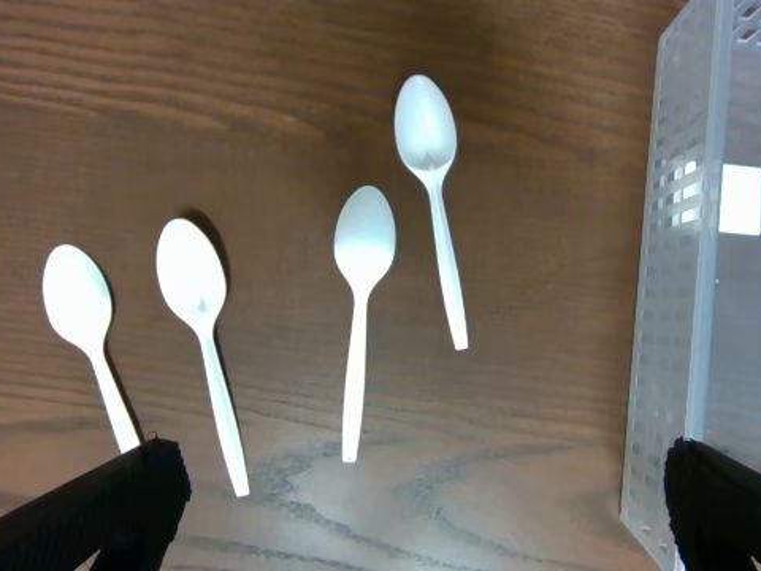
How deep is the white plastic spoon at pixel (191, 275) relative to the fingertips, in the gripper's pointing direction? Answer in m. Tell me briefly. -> The white plastic spoon at pixel (191, 275) is 0.206 metres ahead.
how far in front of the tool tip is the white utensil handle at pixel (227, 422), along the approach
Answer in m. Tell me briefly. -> 0.171 metres from the fingertips.
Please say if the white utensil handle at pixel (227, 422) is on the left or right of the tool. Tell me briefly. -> I'm going with left.
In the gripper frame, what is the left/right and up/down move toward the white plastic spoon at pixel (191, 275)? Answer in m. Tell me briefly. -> Move 0.135 metres left and 0.056 metres down.
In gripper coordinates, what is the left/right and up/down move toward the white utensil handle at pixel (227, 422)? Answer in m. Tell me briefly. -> Go 0.115 metres left and 0.137 metres down.
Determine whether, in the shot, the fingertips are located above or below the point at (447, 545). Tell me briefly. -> In the shot, the fingertips are above the point at (447, 545).
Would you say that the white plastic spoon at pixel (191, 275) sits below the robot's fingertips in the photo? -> No.
